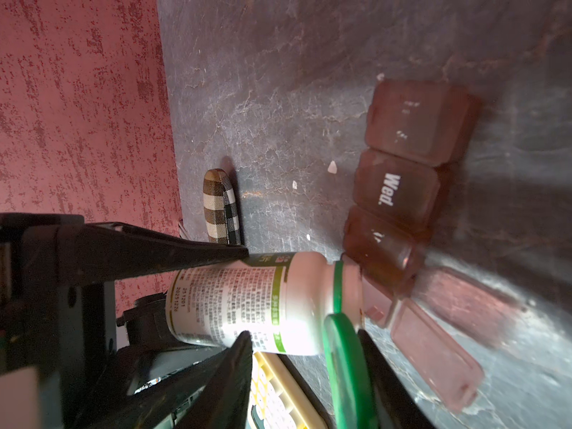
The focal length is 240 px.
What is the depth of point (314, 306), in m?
0.11
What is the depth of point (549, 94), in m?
0.08
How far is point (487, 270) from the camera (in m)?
0.11
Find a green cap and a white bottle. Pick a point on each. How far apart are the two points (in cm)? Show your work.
Green cap: at (350, 380), depth ≈ 7.0 cm
White bottle: at (271, 295), depth ≈ 11.5 cm
Gap in the image plane ≈ 2.9 cm
Depth gap = 11.5 - 7.0 = 4.5 cm
Total distance = √(gap in the image plane² + depth gap²) = √(2.9² + 4.5²) = 5.4 cm
